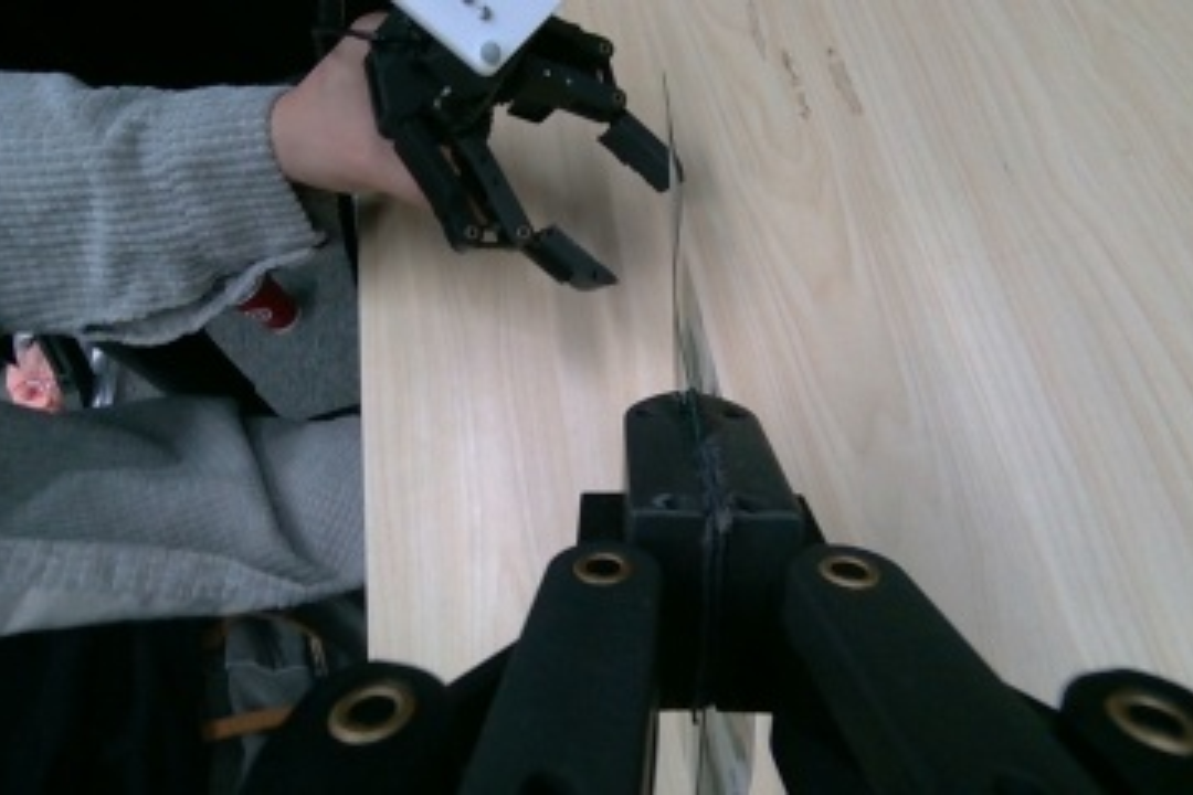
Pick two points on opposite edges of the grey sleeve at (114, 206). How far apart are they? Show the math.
Actual size ≈ 13.1 cm
Edges: (107, 334), (121, 90)
Size in pixels = √((121 − 107)² + (334 − 90)²) = 244 px
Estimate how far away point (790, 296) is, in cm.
34.8
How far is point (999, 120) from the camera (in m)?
0.359
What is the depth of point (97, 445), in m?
0.465
